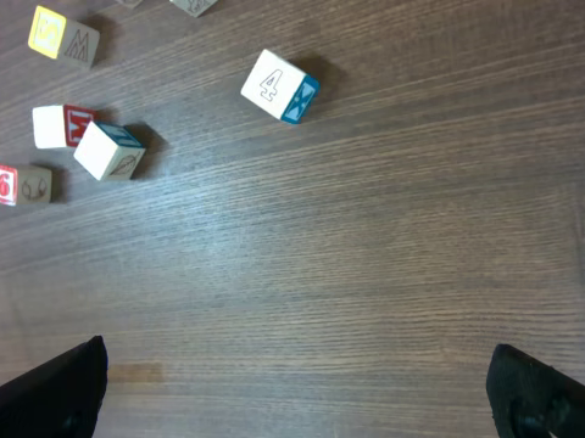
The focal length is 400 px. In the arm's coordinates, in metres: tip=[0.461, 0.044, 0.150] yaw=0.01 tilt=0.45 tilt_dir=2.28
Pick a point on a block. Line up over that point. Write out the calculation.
Block: pixel (280, 89)
Where the gripper would land: (375, 251)
Offset right in the image ≈ -0.052 m
Offset up in the image ≈ 0.096 m
Image right, in the arm's axes = (cos(yaw), sin(yaw)) = (cos(0.01), sin(0.01)) = (1.000, 0.010)
Image up, in the arm's axes = (-sin(yaw), cos(yaw)) = (-0.010, 1.000)
Move = offset right · image right + offset up · image up = -0.052 · (1.000, 0.010) + 0.096 · (-0.010, 1.000) = (-0.053, 0.095) m
Goal = tip + move = (0.461, 0.044) + (-0.053, 0.095) = (0.408, 0.139) m
Distance to move = √((-0.053)² + 0.095²) = 0.109 m
Lined up before moving (within 0.02 m)? 0.109 ≥ 0.02, so no
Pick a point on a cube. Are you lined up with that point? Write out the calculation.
Cube: pixel (110, 151)
Where the gripper would land: (375, 251)
Offset right in the image ≈ -0.176 m
Offset up in the image ≈ 0.064 m
Image right, in the arm's axes = (cos(yaw), sin(yaw)) = (cos(0.01), sin(0.01)) = (1.000, 0.010)
Image up, in the arm's axes = (-sin(yaw), cos(yaw)) = (-0.010, 1.000)
Move = offset right · image right + offset up · image up = -0.176 · (1.000, 0.010) + 0.064 · (-0.010, 1.000) = (-0.177, 0.062) m
Goal = tip + move = (0.461, 0.044) + (-0.177, 0.062) = (0.284, 0.106) m
Distance to move = √((-0.177)² + 0.062²) = 0.188 m
Lined up (within 0.02 m)? 0.188 ≥ 0.02, so no
